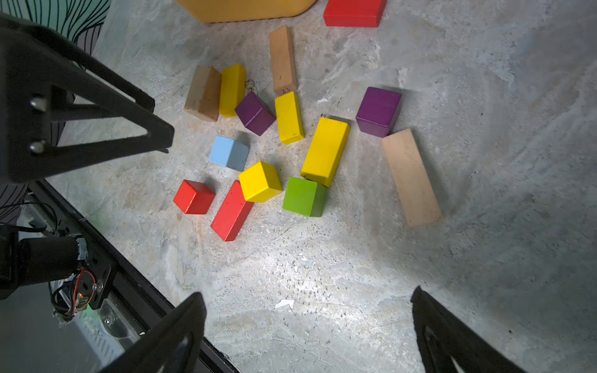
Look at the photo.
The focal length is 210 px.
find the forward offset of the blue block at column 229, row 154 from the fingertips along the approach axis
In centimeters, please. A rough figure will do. 16
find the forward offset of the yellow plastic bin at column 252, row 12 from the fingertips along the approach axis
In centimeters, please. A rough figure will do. 27
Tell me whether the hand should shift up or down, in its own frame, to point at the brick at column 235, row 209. down
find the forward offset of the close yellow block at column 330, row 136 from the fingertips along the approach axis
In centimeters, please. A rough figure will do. 14
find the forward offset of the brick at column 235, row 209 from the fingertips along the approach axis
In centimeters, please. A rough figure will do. 14
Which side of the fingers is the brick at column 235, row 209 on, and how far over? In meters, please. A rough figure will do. left 0.08
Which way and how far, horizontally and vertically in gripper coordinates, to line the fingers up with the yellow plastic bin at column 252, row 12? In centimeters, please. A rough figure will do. left 7 / up 15
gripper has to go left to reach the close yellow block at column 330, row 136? no
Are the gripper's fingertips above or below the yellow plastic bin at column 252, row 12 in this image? below
